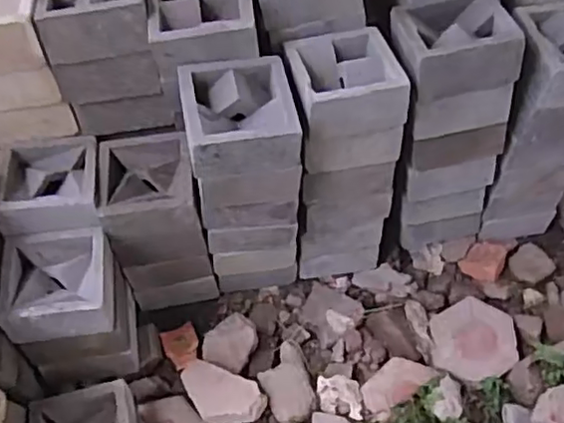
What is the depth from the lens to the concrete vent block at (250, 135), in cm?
121.9
